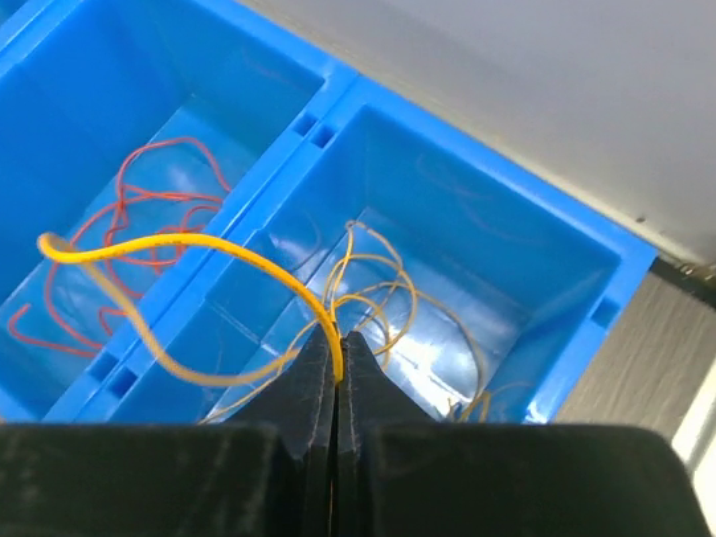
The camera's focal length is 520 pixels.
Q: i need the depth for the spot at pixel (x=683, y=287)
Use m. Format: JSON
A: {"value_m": 0.334}
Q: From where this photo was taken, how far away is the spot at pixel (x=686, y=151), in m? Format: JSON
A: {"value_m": 0.313}
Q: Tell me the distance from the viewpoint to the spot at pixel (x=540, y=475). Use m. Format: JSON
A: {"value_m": 0.033}
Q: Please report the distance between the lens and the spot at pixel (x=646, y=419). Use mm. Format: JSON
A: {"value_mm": 301}
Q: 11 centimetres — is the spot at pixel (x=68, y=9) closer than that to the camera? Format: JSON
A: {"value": false}
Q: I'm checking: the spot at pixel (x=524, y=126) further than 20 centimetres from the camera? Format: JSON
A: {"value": true}
